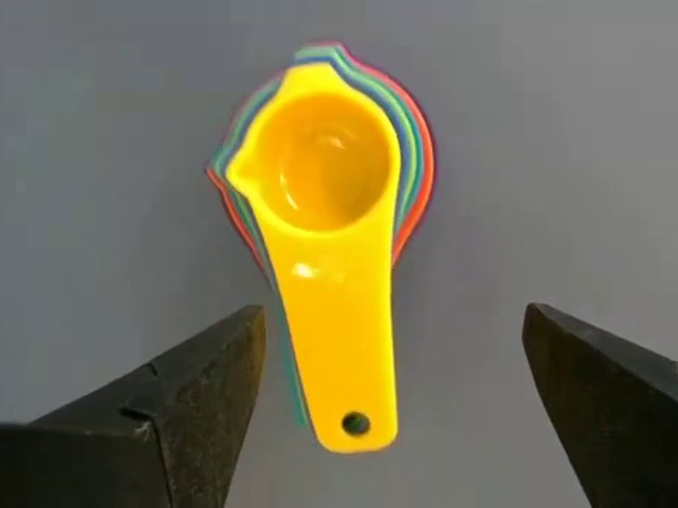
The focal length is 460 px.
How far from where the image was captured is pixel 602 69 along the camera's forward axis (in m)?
0.221

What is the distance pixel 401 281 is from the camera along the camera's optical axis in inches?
8.88

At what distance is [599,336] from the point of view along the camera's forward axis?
0.086m

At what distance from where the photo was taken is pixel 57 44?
0.845 feet

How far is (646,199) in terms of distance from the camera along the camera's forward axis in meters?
0.214

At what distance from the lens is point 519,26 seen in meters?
0.229

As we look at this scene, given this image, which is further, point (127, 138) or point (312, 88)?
point (127, 138)

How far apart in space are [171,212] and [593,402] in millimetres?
213

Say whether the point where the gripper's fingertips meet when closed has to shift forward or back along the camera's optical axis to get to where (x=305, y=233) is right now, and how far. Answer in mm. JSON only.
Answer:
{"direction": "forward", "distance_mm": 50}

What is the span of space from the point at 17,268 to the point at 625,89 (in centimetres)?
32.3

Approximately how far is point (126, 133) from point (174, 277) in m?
0.081

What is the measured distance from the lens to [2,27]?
26.2 cm

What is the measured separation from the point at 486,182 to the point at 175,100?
166 mm

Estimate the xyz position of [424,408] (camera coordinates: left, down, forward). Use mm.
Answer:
(-41, 74, 219)

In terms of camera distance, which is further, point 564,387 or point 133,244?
point 133,244

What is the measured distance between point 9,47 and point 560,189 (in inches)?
11.86

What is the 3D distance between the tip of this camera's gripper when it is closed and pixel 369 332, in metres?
0.051

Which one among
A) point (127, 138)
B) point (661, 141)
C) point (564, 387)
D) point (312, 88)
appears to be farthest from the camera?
point (127, 138)

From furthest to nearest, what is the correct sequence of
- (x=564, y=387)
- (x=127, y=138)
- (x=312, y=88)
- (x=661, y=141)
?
(x=127, y=138), (x=661, y=141), (x=312, y=88), (x=564, y=387)

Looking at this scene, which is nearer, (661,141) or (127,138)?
(661,141)

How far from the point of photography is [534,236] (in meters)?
0.219

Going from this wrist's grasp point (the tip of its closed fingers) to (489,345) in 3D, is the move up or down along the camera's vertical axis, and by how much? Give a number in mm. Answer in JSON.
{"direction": "down", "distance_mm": 25}

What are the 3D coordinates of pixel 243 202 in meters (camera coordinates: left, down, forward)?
(0.033, -0.018, 0.164)

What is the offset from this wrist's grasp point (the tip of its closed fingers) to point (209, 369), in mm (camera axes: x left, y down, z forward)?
(37, 0, -33)

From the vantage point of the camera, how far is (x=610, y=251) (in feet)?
0.701

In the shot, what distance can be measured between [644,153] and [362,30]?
153mm

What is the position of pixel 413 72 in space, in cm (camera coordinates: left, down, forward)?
(-3.8, -9.2, 23.3)
